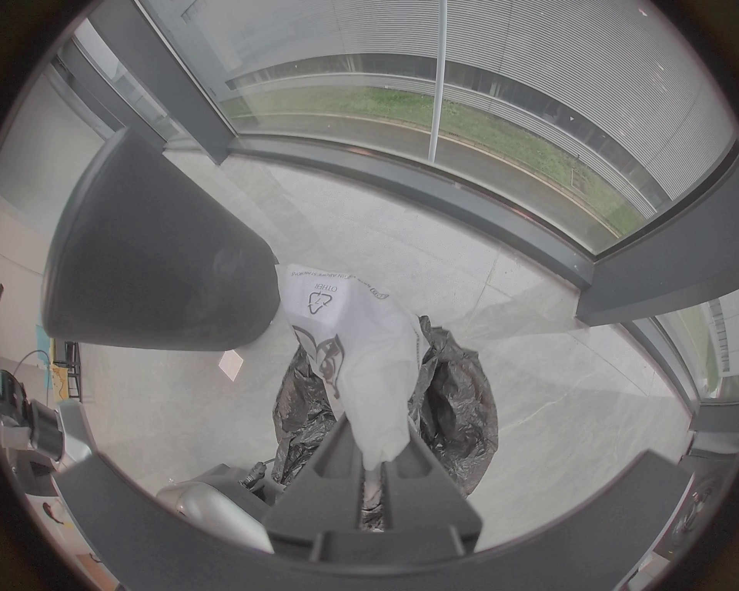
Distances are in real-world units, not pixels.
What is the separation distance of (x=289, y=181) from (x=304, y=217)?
18.2 cm

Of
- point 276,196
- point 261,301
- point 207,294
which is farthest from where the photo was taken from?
point 276,196

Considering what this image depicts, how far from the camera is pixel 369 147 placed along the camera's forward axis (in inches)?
19.22

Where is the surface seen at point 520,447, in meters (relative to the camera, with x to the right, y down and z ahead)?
(0.353, 0.356, 0.320)

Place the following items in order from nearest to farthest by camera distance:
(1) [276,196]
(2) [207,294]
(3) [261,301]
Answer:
(2) [207,294] < (3) [261,301] < (1) [276,196]

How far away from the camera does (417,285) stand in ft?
1.445

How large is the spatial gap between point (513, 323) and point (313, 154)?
2.372 ft

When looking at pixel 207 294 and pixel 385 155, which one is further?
pixel 385 155

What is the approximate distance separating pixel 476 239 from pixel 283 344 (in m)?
0.534

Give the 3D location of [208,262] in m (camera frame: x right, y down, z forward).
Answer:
(-0.240, -0.049, 0.245)

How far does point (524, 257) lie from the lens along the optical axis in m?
0.416

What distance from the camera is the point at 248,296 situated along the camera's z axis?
0.343 metres

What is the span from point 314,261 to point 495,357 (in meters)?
0.482

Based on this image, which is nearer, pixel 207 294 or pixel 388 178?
pixel 207 294

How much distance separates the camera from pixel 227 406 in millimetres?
441

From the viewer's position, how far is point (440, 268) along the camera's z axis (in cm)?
44.1

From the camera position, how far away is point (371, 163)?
0.483 m

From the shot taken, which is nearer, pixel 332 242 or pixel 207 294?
pixel 207 294

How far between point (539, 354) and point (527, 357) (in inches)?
1.45

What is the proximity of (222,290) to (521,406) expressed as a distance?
64.2 centimetres

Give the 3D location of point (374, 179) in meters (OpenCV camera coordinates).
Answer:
(0.013, -0.312, 0.491)

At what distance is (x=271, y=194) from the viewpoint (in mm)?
572

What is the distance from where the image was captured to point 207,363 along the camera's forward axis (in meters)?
0.476
